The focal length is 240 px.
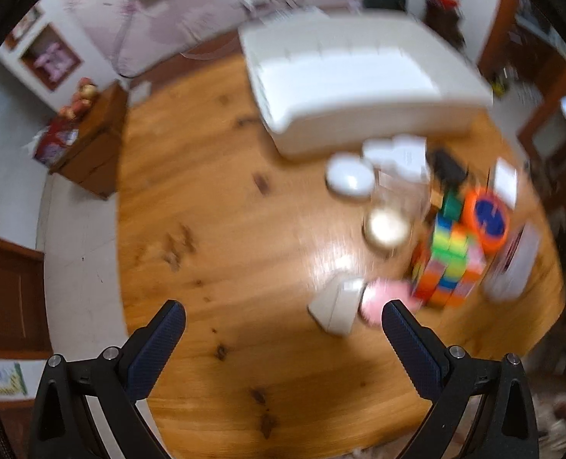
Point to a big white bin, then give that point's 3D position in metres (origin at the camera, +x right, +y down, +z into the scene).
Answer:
(357,90), at (0.106, -0.199, 0.281)

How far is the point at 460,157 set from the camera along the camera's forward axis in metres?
0.234

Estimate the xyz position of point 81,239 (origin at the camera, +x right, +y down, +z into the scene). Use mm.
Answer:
(-1324, 56, 1131)

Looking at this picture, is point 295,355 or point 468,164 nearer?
point 295,355

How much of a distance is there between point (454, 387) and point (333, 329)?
0.519 ft

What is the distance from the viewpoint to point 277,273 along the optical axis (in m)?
0.229

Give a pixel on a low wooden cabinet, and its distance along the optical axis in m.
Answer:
(88,147), 0.818 m

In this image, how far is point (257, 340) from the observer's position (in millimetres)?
212

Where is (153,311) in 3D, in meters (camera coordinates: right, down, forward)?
(-0.153, 0.096, 0.236)

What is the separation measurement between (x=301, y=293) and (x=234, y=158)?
7.01 inches

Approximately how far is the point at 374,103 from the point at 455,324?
0.255 metres

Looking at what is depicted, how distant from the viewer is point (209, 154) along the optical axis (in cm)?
28.7

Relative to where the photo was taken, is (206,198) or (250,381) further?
(206,198)

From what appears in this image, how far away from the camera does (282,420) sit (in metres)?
0.181

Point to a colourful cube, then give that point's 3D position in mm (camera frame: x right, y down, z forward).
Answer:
(450, 266), at (132, 28, 150)

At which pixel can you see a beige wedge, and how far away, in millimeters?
(338, 307), 200 millimeters

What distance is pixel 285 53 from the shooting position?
0.330 m

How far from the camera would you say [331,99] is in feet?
0.920

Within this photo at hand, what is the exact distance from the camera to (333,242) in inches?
9.05

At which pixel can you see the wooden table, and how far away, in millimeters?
(212, 216), 259 millimeters

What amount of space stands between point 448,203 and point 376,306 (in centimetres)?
12.9

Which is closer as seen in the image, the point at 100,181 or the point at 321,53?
the point at 321,53
